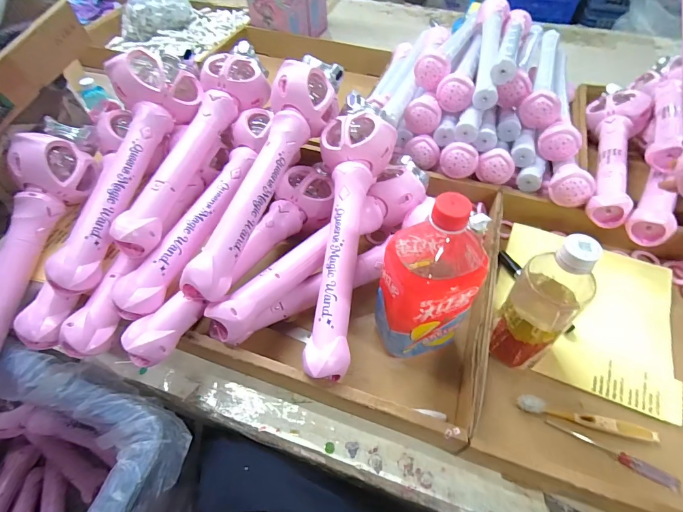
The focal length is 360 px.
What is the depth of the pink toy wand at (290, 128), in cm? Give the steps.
Edge pixels: (319, 61), (205, 301)
Physical size across the view ≈ 32.3 cm
Size in the image = √((319 - 205)² + (301 - 61)²) = 266 px
Depth = focal length · physical size / size in the image = 360 · 32.3 / 266 = 43.7 cm
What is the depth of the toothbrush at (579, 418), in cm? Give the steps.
Edge pixels: (516, 400), (660, 440)
Physical size across the view ≈ 16.1 cm
Size in the image = √((660 - 516)² + (440 - 400)²) = 149 px
Depth = focal length · physical size / size in the image = 360 · 16.1 / 149 = 38.9 cm
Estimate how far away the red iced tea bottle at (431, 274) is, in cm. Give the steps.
Edge pixels: (469, 200), (389, 354)
Physical size across the view ≈ 17.9 cm
Size in the image = √((469 - 389)² + (354 - 200)²) = 174 px
Depth = focal length · physical size / size in the image = 360 · 17.9 / 174 = 37.0 cm
